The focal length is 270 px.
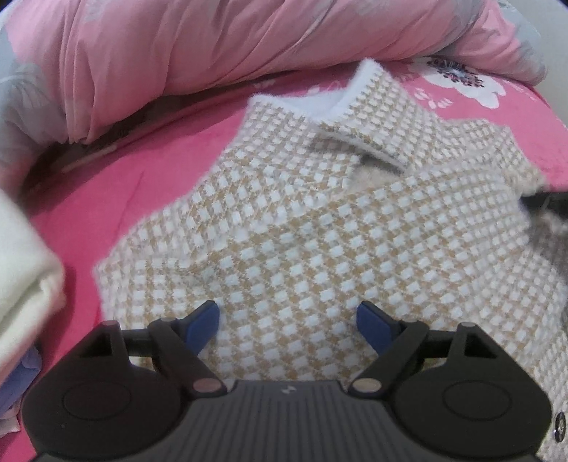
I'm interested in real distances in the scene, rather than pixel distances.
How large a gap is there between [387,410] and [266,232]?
121 millimetres

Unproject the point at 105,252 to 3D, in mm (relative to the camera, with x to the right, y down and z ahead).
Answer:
(-166, 19, 211)

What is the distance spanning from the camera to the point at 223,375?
0.131 metres

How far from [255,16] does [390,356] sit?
297 mm

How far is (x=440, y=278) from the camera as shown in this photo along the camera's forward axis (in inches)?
5.88

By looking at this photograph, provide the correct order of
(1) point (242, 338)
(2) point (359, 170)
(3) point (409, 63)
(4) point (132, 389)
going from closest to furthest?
(4) point (132, 389)
(1) point (242, 338)
(2) point (359, 170)
(3) point (409, 63)

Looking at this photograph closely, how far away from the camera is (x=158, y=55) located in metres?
0.205

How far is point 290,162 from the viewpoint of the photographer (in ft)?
0.688

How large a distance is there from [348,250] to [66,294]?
0.832 ft

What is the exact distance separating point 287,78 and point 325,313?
28.8 cm

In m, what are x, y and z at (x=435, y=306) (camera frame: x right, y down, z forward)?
(0.092, 0.045, 0.141)

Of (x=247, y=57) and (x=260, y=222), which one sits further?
(x=247, y=57)

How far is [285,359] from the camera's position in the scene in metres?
0.135

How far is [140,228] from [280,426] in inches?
7.26

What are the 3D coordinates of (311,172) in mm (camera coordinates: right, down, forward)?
(21, -44, 201)

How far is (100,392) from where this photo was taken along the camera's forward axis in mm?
48

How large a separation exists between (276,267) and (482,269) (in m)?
0.143

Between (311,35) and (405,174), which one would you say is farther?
(311,35)

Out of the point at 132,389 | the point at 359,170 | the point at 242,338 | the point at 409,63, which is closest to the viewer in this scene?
the point at 132,389

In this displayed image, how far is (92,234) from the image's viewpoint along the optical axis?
0.222 meters

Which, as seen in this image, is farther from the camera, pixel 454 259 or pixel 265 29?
pixel 265 29

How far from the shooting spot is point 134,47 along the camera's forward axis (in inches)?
7.12

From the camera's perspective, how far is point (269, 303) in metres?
0.149
